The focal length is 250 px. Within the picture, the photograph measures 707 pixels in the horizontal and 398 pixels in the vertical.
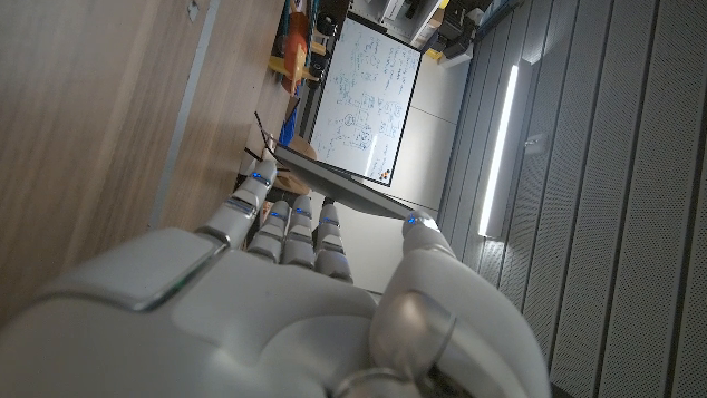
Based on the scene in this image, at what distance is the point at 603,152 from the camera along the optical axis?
1268 mm

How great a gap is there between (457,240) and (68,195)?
2.279 metres

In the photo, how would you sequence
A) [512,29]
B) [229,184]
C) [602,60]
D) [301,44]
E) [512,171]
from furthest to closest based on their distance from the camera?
[512,29] → [512,171] → [602,60] → [301,44] → [229,184]

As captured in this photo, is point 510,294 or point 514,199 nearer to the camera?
point 510,294

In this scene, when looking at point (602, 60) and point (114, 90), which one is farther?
point (602, 60)

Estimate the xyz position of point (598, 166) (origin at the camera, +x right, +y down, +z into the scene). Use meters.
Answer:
(1.239, -0.149, 1.275)

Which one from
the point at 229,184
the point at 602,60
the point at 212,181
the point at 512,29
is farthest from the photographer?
the point at 512,29

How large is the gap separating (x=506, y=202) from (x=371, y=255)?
3.847ft

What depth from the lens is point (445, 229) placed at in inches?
91.15

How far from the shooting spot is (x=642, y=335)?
3.213 ft

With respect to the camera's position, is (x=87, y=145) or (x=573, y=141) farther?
(x=573, y=141)

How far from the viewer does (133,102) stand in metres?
0.177

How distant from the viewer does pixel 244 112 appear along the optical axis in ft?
1.440

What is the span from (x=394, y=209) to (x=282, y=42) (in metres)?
0.509

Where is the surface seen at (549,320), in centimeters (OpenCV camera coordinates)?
(103.3, 59.5, 130.6)

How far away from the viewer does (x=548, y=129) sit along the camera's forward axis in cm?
159.8

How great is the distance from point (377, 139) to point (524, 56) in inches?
49.16

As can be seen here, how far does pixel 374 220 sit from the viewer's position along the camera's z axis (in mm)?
2334

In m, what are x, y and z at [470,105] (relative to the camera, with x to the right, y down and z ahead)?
(1.135, -0.841, 2.450)

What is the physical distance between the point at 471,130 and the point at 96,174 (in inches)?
101.60

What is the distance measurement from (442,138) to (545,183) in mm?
1141

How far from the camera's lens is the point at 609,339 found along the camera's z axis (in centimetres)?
106.8

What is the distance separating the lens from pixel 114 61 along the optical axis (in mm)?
154
